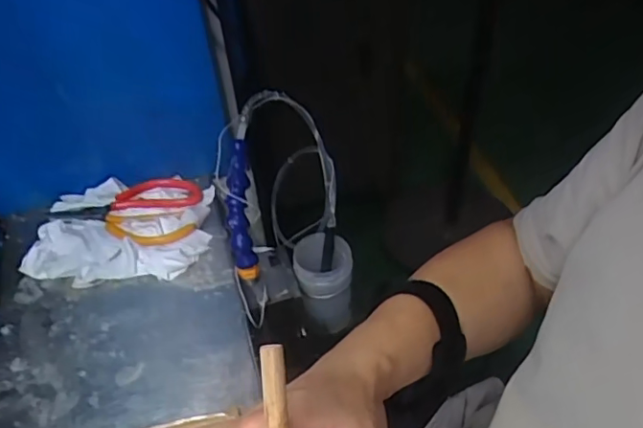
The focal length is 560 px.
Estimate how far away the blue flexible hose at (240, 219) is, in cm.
59.1
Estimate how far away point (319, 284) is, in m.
0.701
